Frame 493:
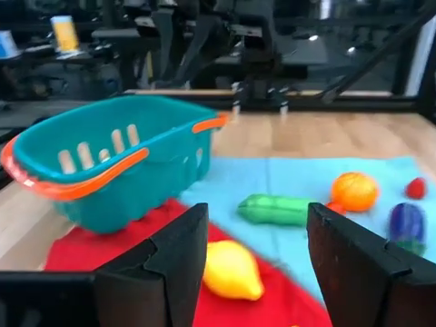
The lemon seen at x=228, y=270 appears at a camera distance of 9.2 inches.
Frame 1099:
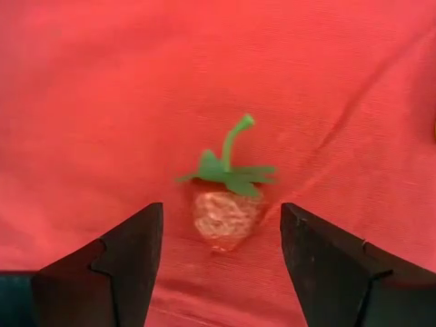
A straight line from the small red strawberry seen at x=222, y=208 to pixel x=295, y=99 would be 2.1 inches long.
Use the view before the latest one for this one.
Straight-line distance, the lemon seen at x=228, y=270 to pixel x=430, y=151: 17.0 inches.
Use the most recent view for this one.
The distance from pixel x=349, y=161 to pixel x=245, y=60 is 2.3 inches.
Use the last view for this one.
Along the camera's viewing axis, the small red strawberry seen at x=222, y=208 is 4.7 inches out.
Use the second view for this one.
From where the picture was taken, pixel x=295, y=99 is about 4.8 inches away.
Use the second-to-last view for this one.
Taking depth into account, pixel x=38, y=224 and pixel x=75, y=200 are 4.2 inches apart.
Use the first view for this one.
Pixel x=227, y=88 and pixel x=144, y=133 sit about 22.5 inches from each other.
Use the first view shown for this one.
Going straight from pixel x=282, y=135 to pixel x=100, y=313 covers 21.0 inches.
